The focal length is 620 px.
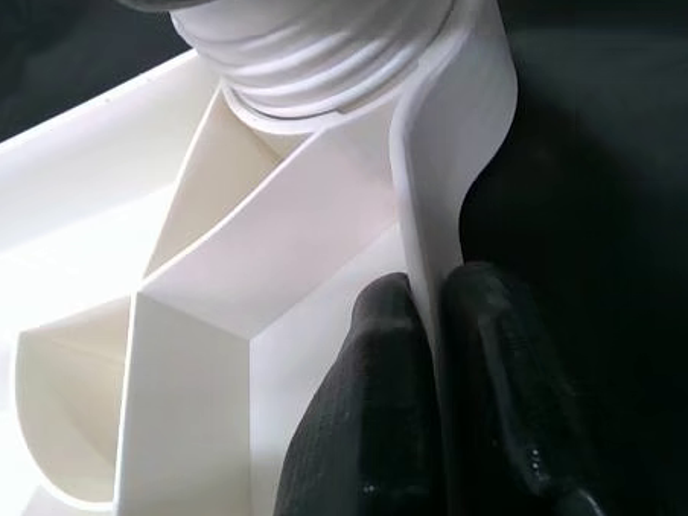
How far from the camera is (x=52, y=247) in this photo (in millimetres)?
210

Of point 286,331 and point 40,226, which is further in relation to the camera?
point 40,226

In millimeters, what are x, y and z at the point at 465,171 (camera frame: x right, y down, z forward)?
(25, -18, 126)

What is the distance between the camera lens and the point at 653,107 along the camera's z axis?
12.0 centimetres

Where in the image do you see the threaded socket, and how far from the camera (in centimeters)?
[337, 32], 10.0 centimeters

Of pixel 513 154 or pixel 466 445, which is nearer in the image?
pixel 466 445

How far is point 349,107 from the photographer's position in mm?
112

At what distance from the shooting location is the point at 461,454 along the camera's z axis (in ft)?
0.230

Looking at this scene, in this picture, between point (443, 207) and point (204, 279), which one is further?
point (204, 279)

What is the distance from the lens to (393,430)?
0.197ft

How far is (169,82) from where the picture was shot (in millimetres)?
164

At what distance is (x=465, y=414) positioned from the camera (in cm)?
7.0

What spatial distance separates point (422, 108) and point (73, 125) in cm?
11.4

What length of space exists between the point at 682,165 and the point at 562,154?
0.023 m

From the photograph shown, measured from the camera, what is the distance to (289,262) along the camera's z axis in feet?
0.466

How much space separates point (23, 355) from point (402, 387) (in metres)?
0.128

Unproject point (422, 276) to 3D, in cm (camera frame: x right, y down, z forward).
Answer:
(1.1, 0.2, 8.4)

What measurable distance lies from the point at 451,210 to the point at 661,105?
0.157 ft
